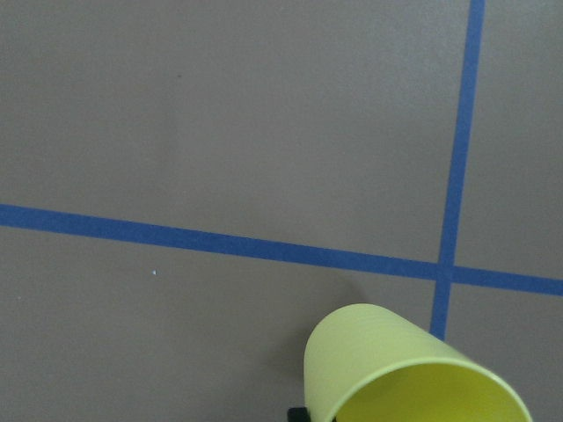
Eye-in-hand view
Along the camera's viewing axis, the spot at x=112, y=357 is 19.8 cm out.
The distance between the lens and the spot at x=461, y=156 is 24.2 cm.
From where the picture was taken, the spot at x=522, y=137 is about 25.1 cm away.
